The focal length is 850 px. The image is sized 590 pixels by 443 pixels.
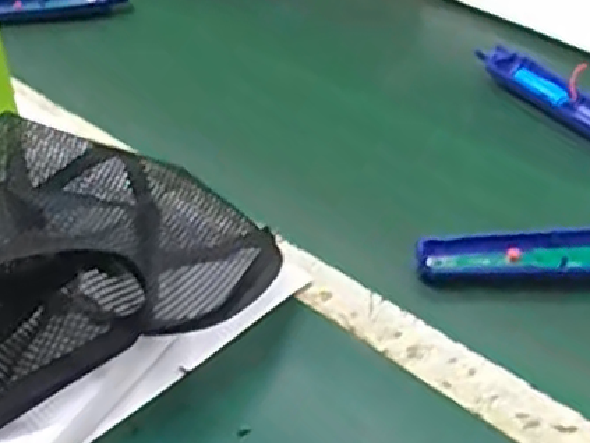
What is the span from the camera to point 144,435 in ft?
1.47

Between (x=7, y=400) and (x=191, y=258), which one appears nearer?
(x=7, y=400)

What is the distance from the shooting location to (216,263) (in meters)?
0.53

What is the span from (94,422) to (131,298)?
3.09 inches

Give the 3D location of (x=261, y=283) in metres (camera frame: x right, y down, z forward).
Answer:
(-0.019, 0.035, 0.477)

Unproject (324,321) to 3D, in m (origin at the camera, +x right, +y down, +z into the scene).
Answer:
(0.017, 0.060, 0.507)

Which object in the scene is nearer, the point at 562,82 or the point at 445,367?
the point at 445,367

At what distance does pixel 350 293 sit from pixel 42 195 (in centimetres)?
19.8

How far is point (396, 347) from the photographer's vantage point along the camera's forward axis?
1.605 feet

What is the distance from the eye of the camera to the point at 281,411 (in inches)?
17.92

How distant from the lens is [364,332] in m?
0.50

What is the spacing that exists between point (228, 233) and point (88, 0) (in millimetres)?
437

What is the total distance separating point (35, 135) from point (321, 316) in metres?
0.22

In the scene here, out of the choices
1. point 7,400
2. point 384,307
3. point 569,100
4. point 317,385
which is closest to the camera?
point 7,400

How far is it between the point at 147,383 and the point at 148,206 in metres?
0.12

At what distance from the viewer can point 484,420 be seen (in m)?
0.45

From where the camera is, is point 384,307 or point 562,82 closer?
point 384,307

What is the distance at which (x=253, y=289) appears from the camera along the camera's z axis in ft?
1.54

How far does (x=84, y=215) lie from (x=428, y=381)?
22.3 centimetres

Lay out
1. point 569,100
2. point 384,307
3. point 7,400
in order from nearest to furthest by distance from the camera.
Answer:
point 7,400, point 384,307, point 569,100

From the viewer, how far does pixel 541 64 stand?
0.73m

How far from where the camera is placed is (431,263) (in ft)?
1.77

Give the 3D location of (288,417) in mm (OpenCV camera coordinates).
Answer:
(-4, 105, 453)
